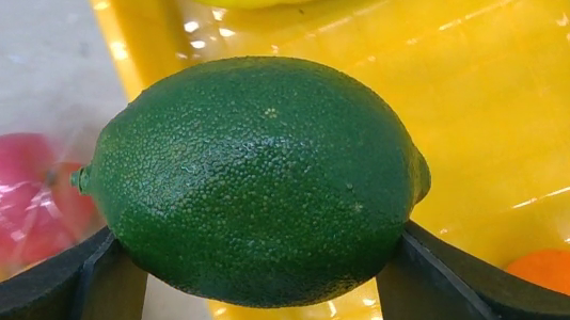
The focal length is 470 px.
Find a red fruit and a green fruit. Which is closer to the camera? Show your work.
Red fruit: pixel (16, 211), depth: about 24.5 cm
Green fruit: pixel (255, 178), depth: about 9.9 cm
Comparison: 9.9 < 24.5
Closer: green fruit
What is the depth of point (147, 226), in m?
0.10
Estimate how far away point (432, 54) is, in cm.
26.2
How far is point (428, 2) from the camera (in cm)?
26.2
